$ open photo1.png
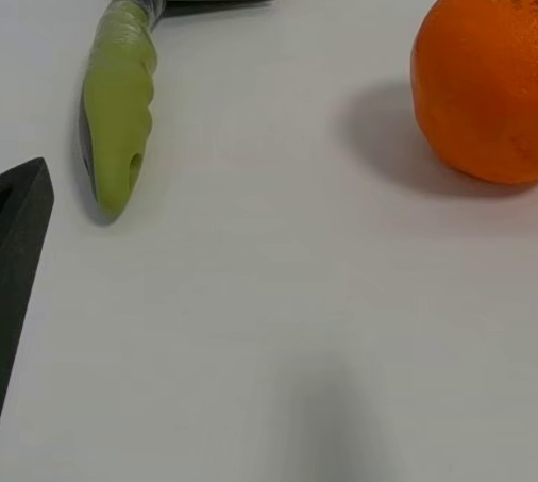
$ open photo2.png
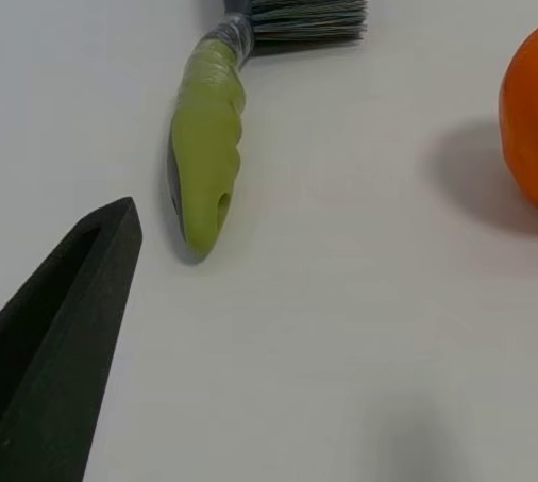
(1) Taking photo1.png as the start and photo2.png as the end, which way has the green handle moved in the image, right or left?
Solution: Right.
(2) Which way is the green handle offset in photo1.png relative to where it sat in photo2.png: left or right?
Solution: Left.
